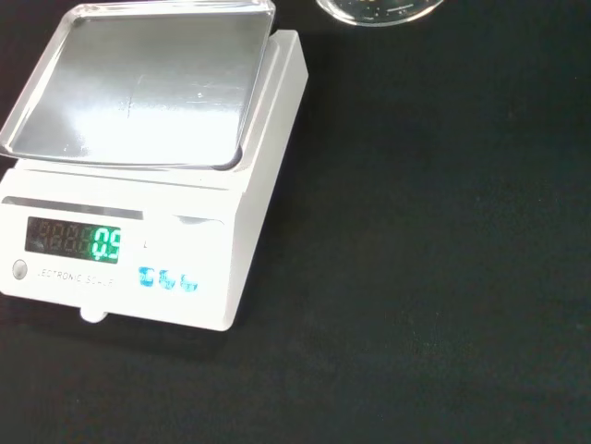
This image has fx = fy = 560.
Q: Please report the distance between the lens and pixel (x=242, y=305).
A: Pixel (x=242, y=305) sits about 39.3 centimeters away.
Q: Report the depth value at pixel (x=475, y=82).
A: Roughly 45.4 centimeters.
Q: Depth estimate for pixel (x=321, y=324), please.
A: About 37.5 centimeters from the camera.
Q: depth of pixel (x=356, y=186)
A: 42.5 centimeters or so.
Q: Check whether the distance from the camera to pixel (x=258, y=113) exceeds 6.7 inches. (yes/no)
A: yes
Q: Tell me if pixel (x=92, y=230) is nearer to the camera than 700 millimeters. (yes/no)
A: yes
